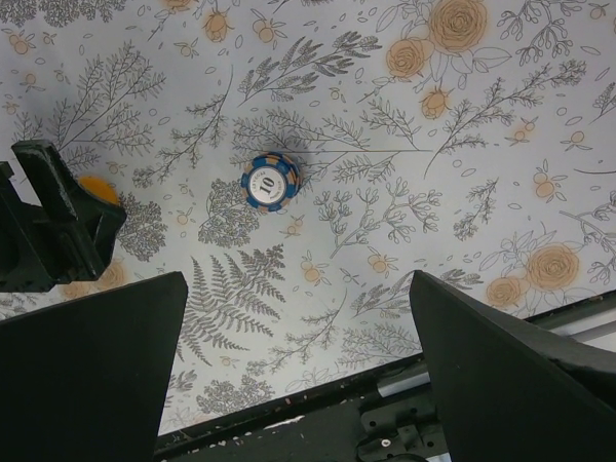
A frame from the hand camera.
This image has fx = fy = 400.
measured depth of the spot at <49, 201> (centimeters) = 25
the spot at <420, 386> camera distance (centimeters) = 37
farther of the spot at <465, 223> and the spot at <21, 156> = spot at <465, 223>
